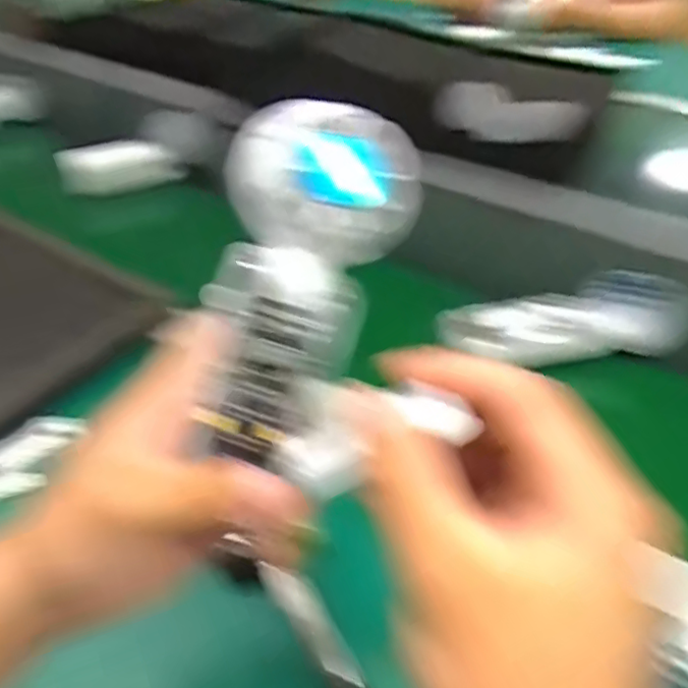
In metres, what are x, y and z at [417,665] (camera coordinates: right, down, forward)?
(0.019, 0.081, 0.162)

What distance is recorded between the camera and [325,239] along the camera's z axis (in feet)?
0.846

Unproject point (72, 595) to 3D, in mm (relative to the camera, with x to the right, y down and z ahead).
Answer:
(-101, 94, 238)

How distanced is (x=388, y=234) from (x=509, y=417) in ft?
0.335

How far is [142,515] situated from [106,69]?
3.350 ft

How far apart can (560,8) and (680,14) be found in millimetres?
232

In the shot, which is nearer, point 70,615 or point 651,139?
point 70,615

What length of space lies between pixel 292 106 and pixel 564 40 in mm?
961

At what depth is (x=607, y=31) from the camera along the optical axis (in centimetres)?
107.5

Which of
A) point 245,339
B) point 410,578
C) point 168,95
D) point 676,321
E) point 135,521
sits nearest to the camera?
point 410,578

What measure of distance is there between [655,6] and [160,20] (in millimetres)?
864

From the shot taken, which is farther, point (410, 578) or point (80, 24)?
point (80, 24)

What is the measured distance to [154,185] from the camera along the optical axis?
74.5cm

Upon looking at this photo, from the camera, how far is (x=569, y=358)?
0.506 metres

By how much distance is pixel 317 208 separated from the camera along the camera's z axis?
0.247 m

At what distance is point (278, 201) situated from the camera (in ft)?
0.811

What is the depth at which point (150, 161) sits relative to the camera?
0.727m

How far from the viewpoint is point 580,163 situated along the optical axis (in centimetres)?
85.5

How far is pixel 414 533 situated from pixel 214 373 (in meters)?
0.121

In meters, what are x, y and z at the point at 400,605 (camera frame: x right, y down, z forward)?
(0.014, 0.067, 0.164)

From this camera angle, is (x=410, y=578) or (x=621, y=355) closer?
(x=410, y=578)

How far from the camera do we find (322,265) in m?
0.263

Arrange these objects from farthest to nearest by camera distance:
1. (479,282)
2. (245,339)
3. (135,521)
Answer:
(479,282)
(245,339)
(135,521)
